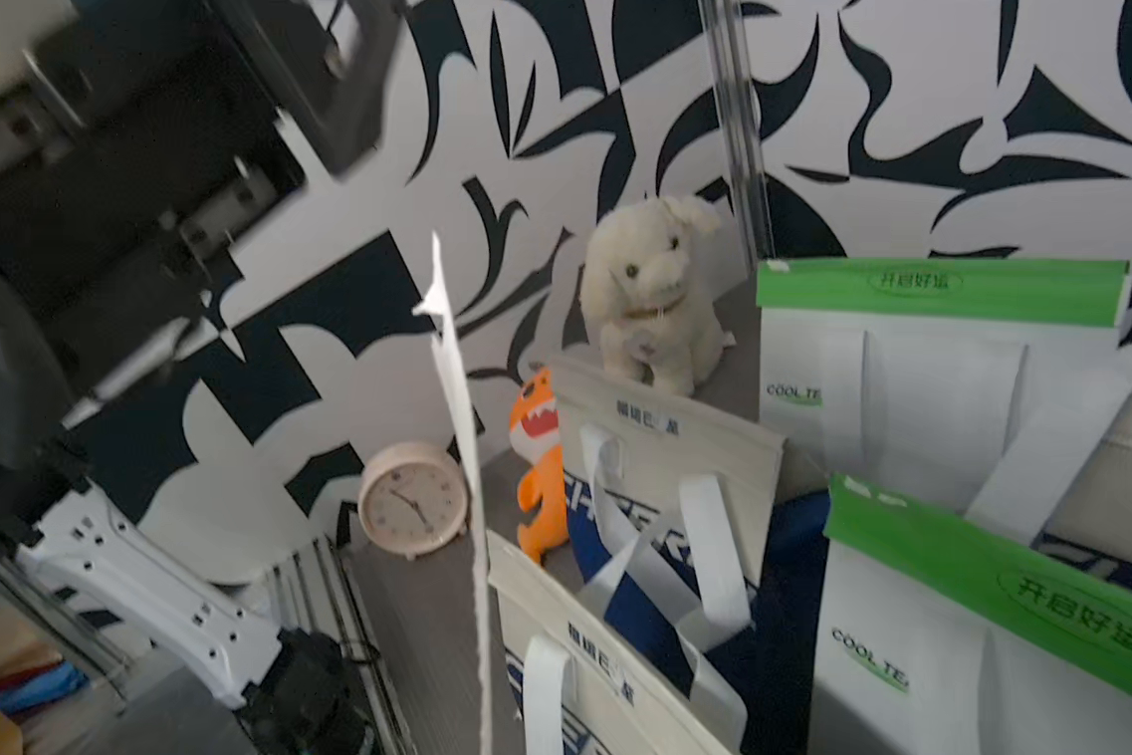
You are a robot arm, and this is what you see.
How wide does the round clock measure in cm? Round it. Say it as you would aloud. -> Twelve centimetres
I'd like to know the distance between the round clock seen at (x=411, y=503) and the white plush seen at (x=656, y=333). (in cm) Round it. Say it as you would aloud. -> Thirty-three centimetres
